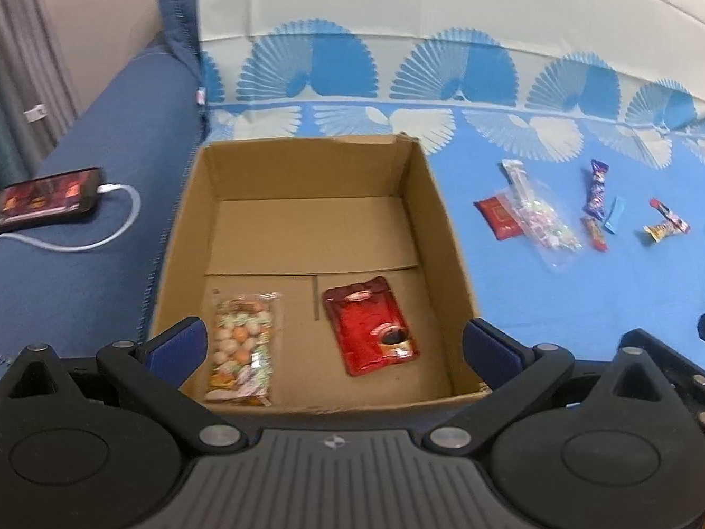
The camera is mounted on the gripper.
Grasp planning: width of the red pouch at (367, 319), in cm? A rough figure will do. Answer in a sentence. The red pouch at (367, 319) measures 7 cm across.
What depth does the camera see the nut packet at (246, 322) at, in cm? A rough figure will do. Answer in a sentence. The nut packet at (246, 322) has a depth from the camera of 39 cm.
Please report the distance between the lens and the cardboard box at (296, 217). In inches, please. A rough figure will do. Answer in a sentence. The depth of the cardboard box at (296, 217) is 21 in.
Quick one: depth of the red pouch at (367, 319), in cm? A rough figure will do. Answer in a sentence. In this image, the depth of the red pouch at (367, 319) is roughly 41 cm.
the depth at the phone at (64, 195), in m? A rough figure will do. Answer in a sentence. The phone at (64, 195) is at a depth of 0.36 m.
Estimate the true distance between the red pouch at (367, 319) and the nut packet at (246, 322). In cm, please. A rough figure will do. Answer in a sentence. The vector from the red pouch at (367, 319) to the nut packet at (246, 322) has a length of 13 cm.
